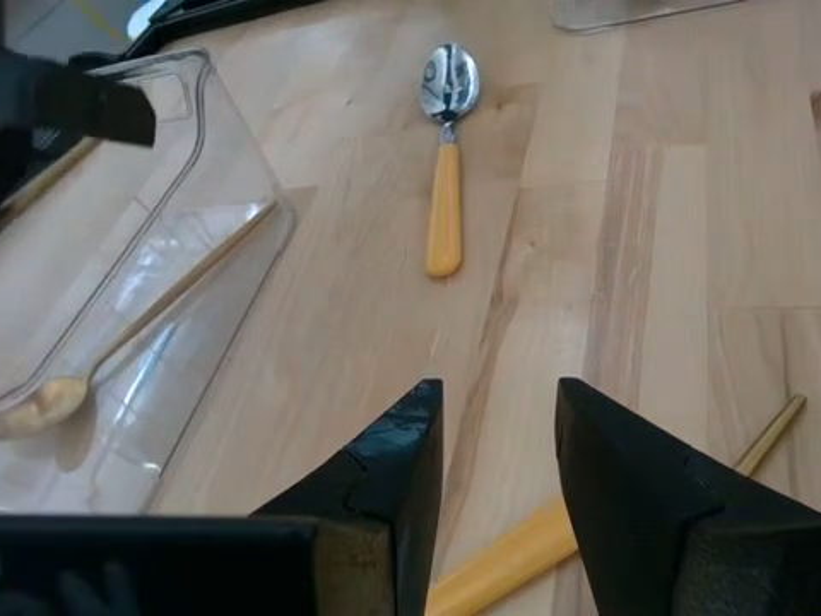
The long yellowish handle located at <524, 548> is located 104 millimetres from the end effector's fingertips.
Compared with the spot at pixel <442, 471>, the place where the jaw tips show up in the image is higher.
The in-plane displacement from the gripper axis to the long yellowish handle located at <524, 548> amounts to 18 millimetres to the right and 86 millimetres down.
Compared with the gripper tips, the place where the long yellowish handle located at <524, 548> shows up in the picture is lower.
